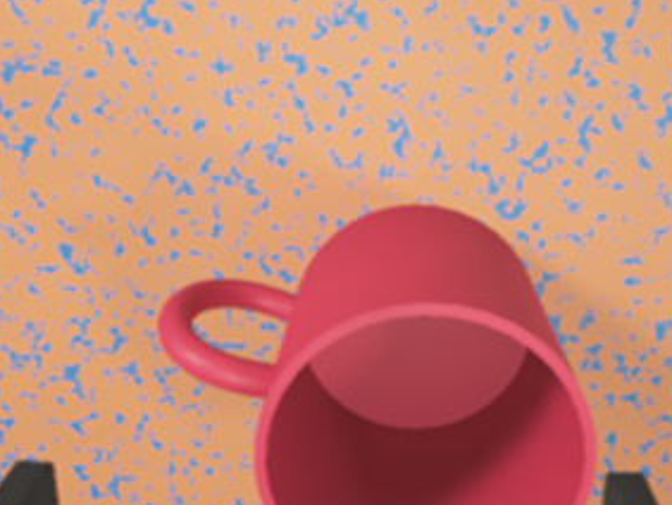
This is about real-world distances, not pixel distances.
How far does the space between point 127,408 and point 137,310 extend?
0.040 metres

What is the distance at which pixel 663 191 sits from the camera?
11.34 inches

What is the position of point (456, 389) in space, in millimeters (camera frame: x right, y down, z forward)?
(45, 51, 312)

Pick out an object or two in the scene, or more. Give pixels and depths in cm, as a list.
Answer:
- mug [406, 408]: 31.5 cm

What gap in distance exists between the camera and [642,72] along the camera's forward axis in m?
0.276

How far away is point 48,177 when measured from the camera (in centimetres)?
30.1

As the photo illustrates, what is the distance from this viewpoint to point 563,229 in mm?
295

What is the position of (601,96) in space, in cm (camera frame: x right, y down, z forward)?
(8.9, -5.2, 28.0)

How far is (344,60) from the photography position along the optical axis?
0.924 feet

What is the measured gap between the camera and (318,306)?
23.4 centimetres

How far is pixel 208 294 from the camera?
0.267 meters

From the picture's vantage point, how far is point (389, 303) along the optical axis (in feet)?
0.682
